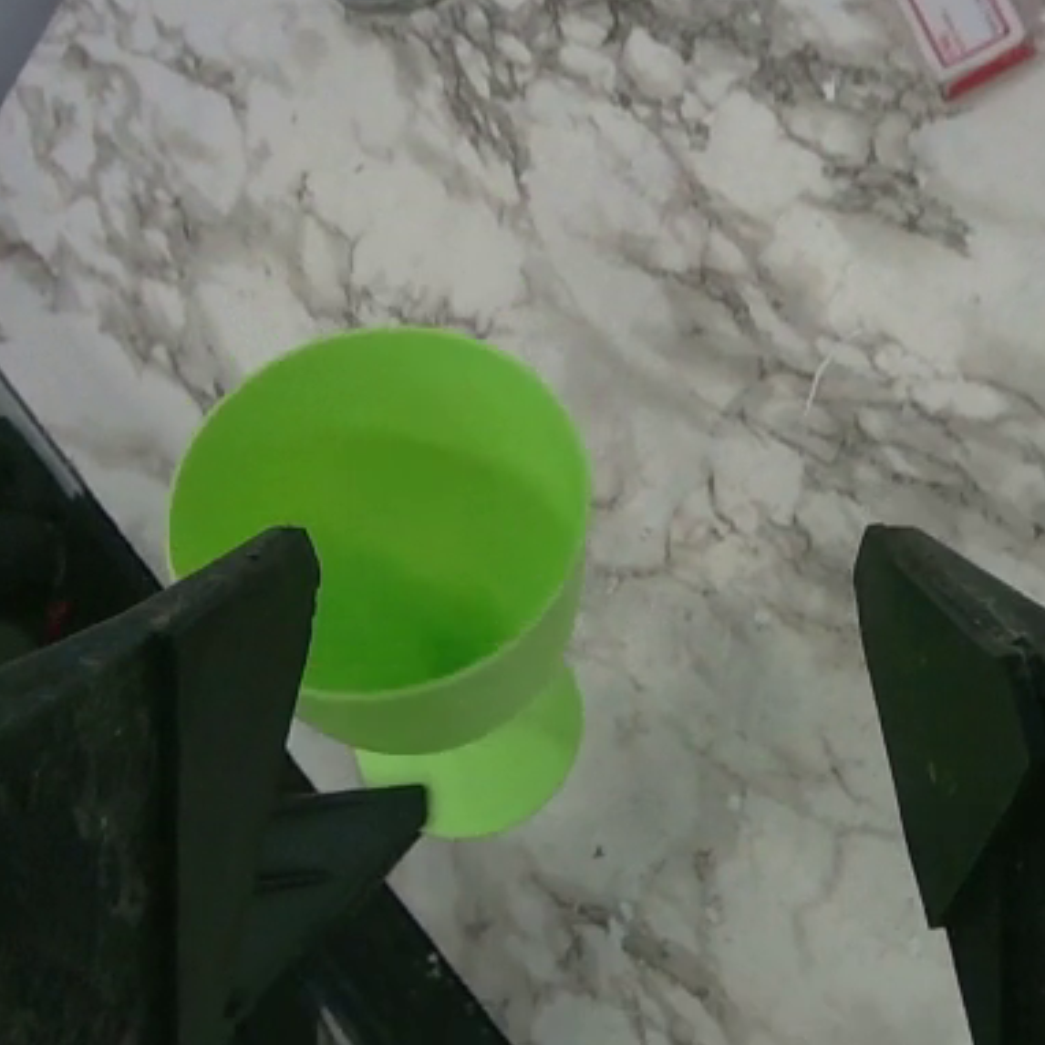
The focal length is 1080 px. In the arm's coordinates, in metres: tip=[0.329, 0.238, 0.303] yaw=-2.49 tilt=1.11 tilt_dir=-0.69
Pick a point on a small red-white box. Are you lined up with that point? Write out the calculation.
Small red-white box: at (972, 36)
Going straight down, the gripper lands at: (925, 576)
Offset right in the image ≈ 0.034 m
Offset up in the image ≈ 0.198 m
Image right, in the arm's axes = (cos(yaw), sin(yaw)) = (cos(-2.49), sin(-2.49)) = (-0.795, -0.606)
Image up, in the arm's axes = (-sin(yaw), cos(yaw)) = (0.606, -0.795)
Move = offset right * image right + offset up * image up = 0.034 * (-0.795, -0.606) + 0.198 * (0.606, -0.795) = (0.093, -0.178) m
New position = tip + move = (0.329, 0.238) + (0.093, -0.178) = (0.422, 0.060) m
Length of the move = sqrt(0.093^2 + (-0.178)^2) = 0.201 m
Lined up (within 0.02 m)? 0.201 >= 0.02, so no
